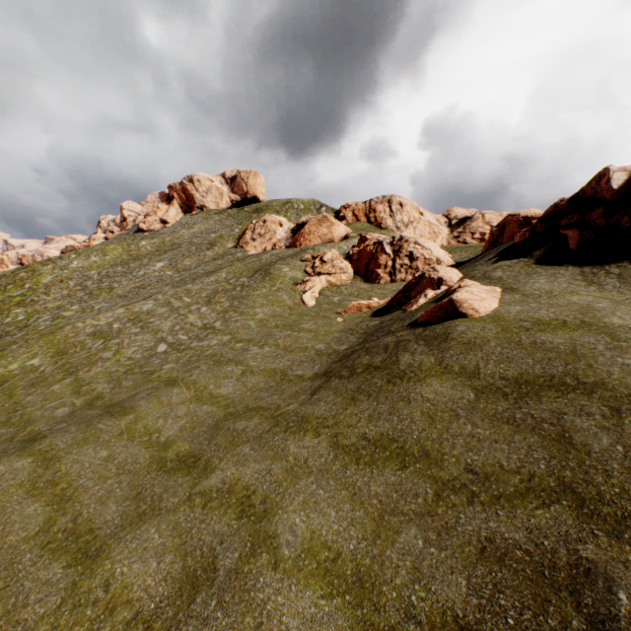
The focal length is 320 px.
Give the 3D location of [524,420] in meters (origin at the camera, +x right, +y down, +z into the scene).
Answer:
(5.51, 2.78, 8.34)

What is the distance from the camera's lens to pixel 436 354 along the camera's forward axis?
1193 cm

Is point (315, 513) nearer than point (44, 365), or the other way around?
point (315, 513)

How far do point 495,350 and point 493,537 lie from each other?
248 inches

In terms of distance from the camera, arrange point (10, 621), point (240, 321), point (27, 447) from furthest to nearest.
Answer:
point (240, 321) → point (27, 447) → point (10, 621)

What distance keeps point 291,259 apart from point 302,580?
115ft

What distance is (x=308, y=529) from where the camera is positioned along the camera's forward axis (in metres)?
7.50

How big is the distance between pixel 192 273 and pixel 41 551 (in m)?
39.5

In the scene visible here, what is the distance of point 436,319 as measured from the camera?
13.9 m

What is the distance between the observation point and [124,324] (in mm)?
28766

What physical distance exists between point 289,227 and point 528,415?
5213 centimetres

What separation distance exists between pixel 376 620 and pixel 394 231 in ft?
208

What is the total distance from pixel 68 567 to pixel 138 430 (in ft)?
18.7

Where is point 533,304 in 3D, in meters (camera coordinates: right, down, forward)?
(9.03, -0.47, 13.05)

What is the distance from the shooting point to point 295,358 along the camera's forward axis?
60.1ft

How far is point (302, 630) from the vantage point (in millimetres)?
5777

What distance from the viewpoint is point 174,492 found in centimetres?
960

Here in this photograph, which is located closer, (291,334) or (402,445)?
(402,445)

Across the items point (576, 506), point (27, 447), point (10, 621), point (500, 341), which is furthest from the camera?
point (27, 447)

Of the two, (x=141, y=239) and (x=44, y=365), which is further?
(x=141, y=239)

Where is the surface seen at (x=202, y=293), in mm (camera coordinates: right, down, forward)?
(-12199, -2397, 34094)

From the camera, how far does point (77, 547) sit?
8461mm

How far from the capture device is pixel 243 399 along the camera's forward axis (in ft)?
48.1
